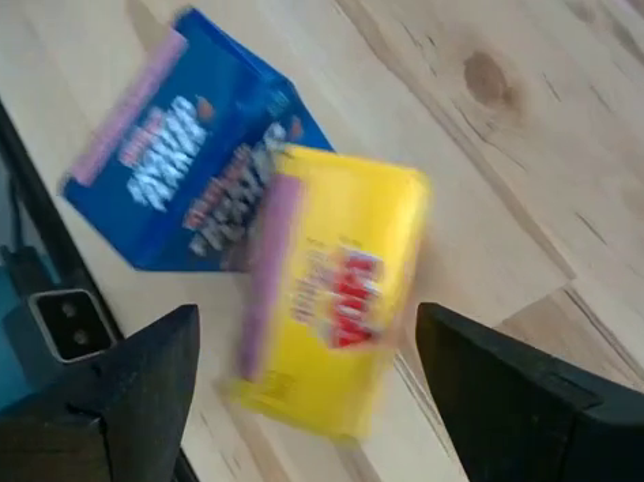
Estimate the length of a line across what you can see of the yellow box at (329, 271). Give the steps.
Physical span ~ 7.0 cm
Edge pixels: (293, 426), (356, 157)
Span in pixels = sqrt((356 - 293)**2 + (426 - 157)**2) = 276 px
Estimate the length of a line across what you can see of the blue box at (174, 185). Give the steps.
Physical span ~ 7.2 cm
Edge pixels: (120, 255), (268, 64)
Span in pixels = sqrt((268 - 120)**2 + (255 - 64)**2) = 242 px
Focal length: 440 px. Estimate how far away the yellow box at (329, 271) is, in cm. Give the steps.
Distance = focal length * physical span / span in pixels = 440 * 7.0 / 276 = 11.2 cm
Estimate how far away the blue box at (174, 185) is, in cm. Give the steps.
Distance = focal length * physical span / span in pixels = 440 * 7.2 / 242 = 13.1 cm
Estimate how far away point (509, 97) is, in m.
0.213
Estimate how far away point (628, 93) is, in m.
0.198
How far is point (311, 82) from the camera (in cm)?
24.5
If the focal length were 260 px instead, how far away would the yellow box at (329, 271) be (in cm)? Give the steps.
Distance = focal length * physical span / span in pixels = 260 * 7.0 / 276 = 6.6 cm
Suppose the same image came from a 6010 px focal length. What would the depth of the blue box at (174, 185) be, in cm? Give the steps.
Distance = focal length * physical span / span in pixels = 6010 * 7.2 / 242 = 178.8 cm
